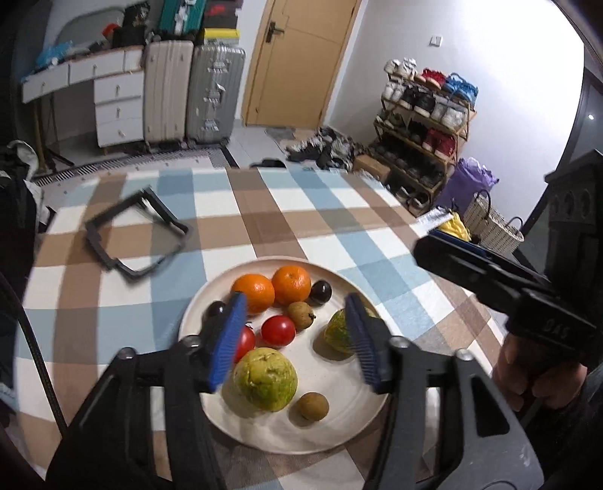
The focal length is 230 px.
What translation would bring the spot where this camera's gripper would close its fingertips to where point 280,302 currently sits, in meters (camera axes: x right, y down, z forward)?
(-0.017, 0.039, 0.123)

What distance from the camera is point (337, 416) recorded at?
17.7 centimetres

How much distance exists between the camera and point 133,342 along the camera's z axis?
18.2cm

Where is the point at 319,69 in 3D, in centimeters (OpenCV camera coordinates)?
(25.9, -179.6, 201.3)

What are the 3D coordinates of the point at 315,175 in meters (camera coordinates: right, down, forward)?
(0.049, -0.151, 0.557)

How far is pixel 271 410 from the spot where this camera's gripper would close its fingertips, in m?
0.109

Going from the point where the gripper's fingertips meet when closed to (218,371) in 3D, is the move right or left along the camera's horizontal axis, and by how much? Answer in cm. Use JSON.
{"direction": "left", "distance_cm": 2.8}

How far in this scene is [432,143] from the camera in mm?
1371

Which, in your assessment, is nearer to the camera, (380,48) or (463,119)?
(463,119)

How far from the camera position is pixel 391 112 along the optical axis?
1613mm

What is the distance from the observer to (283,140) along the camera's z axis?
215.8 cm

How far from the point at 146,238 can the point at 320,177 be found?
41.4cm

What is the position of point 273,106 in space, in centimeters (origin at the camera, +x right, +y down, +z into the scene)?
(-22.9, -139.0, 219.5)

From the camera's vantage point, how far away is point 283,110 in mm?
2260

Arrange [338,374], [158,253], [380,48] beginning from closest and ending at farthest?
[338,374] → [158,253] → [380,48]

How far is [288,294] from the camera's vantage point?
24.6 cm

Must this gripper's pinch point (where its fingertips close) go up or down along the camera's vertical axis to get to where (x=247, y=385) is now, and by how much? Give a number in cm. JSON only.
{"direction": "down", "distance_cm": 8.2}

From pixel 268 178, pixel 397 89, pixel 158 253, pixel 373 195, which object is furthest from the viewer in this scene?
pixel 397 89

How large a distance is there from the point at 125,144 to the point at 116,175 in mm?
1477

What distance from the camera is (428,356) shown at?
0.066 meters

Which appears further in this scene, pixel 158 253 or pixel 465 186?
pixel 465 186

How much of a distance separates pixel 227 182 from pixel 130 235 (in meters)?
0.220

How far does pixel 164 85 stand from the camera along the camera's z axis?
3.805ft

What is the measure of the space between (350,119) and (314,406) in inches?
106.45

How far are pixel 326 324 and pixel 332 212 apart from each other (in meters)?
0.246

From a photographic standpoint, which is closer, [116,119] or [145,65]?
[145,65]

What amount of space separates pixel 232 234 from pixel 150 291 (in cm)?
14.9
